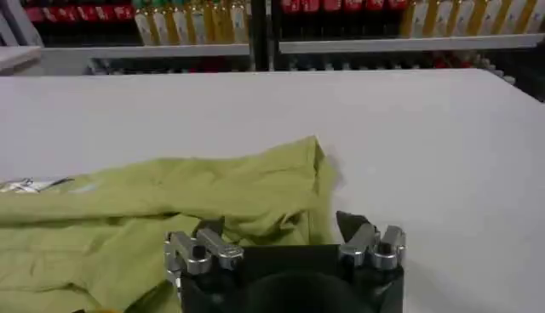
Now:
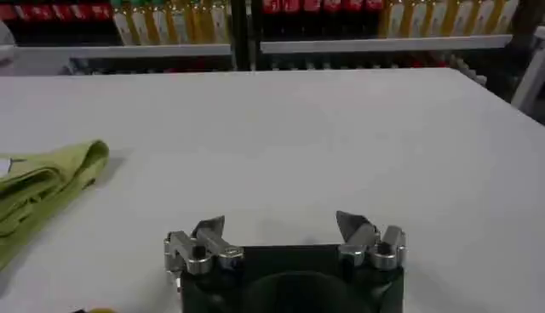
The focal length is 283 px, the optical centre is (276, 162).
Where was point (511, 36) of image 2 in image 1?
[542, 35]
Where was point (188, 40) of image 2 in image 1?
[207, 40]
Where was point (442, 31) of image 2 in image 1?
[468, 30]
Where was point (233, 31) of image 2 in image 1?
[252, 31]
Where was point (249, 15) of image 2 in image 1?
[268, 15]
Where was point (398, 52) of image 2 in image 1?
[420, 52]
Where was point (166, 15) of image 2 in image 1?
[186, 16]
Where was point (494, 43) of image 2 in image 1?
[524, 43]
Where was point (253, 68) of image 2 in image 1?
[271, 68]
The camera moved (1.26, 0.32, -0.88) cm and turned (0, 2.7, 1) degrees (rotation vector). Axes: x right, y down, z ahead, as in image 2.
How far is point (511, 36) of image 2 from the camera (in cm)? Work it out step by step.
Same point in image 1: (542, 35)
Lens distortion: small
With the camera's turn undone = (542, 35) rotated by (0, -2.7, -1) degrees = (516, 36)
Disparity in x = 516 - 511 = 5 px, too small to triangulate
Depth ≈ 97.8 cm
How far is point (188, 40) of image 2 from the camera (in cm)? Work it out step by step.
Same point in image 1: (207, 40)
Lens distortion: small
With the camera's turn undone = (207, 40) rotated by (0, -2.7, -1) degrees = (191, 40)
Disparity in x = 191 - 188 = 3 px, too small to triangulate
Depth ≈ 103.8 cm
